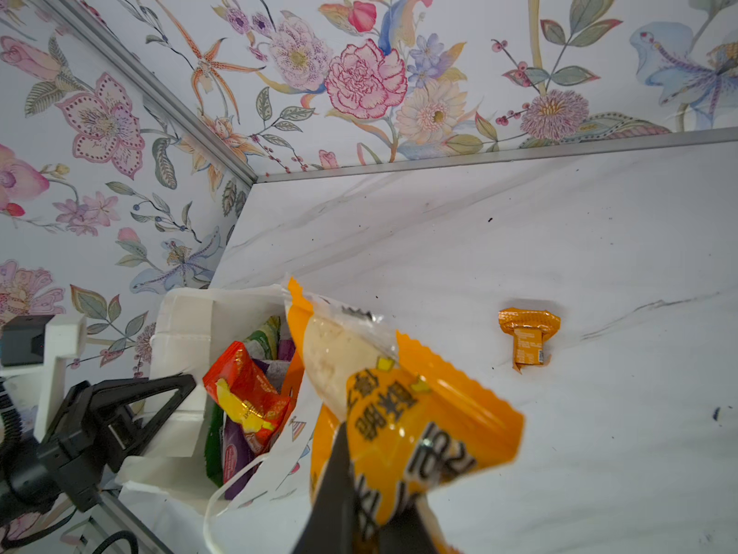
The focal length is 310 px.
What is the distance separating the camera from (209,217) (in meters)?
0.794

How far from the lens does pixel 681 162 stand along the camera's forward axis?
0.419 m

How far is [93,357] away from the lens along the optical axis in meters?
0.610

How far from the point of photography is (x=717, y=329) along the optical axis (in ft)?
1.135

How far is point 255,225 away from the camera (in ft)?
2.500

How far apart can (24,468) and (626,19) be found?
0.736 metres

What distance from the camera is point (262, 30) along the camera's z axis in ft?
1.587

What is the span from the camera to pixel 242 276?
2.315ft

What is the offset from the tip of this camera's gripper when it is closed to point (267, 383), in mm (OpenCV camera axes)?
(-94, 49, 204)

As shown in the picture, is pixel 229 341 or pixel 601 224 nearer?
pixel 229 341

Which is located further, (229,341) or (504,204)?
(504,204)

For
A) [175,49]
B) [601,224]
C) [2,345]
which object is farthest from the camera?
[175,49]

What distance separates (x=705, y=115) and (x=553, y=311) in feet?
1.096

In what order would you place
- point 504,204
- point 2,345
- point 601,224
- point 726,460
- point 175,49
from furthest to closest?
point 175,49
point 504,204
point 601,224
point 726,460
point 2,345

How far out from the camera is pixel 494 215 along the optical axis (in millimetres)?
502

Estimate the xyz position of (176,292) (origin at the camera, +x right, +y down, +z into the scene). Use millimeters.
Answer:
(-202, 15, 320)

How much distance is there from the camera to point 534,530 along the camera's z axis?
34.9 centimetres

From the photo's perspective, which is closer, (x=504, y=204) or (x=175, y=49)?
(x=504, y=204)

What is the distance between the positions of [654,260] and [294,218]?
62.3 cm

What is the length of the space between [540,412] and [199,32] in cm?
75.2

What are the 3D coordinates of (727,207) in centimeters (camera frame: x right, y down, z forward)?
(43.1, -7.9, 38.1)

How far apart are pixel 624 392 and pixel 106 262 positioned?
0.867m

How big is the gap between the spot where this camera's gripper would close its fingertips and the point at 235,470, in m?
0.260

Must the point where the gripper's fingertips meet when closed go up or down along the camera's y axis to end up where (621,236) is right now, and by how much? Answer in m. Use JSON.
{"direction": "up", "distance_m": 0.097}

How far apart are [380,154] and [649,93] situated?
0.435 metres

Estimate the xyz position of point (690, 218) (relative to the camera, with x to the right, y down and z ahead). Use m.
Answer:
(0.398, -0.068, 0.392)

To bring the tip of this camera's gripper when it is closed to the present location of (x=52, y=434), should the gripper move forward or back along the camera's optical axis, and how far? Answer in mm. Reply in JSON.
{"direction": "forward", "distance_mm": 146}
